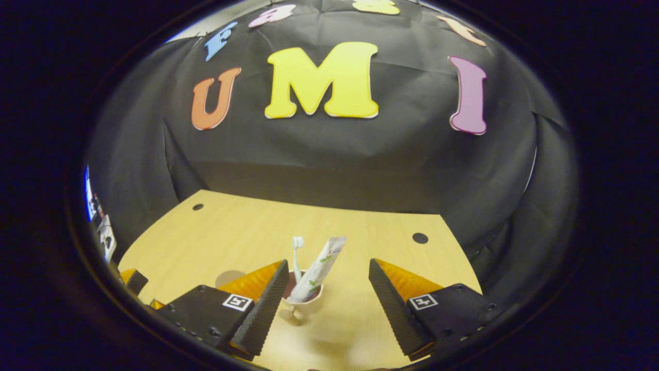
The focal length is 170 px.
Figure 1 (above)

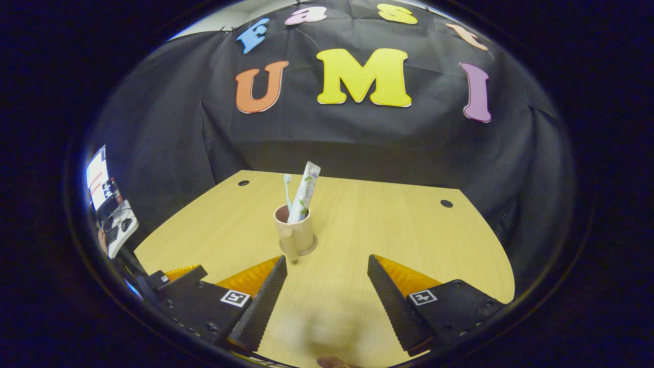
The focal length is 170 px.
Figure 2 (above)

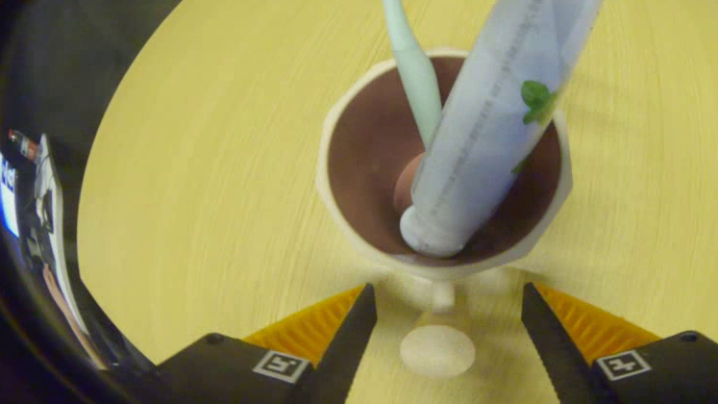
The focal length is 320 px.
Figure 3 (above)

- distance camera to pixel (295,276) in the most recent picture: 19.1 cm.
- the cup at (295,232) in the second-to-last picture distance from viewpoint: 30.1 cm.
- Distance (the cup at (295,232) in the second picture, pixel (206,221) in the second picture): 33.5 cm.
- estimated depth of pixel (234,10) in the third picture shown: 28.8 cm.
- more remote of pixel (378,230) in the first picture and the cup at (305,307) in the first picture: Pixel (378,230) in the first picture.
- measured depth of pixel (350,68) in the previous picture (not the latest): 44.2 cm.
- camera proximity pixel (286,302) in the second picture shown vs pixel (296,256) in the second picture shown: Pixel (286,302) in the second picture shown.
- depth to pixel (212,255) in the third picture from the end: 32.9 cm.
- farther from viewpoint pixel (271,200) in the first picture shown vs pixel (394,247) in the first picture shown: Pixel (271,200) in the first picture shown.
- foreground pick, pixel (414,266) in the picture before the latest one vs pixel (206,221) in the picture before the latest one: Pixel (414,266) in the picture before the latest one.
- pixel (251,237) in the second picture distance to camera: 36.0 cm.
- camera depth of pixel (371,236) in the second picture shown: 37.1 cm.
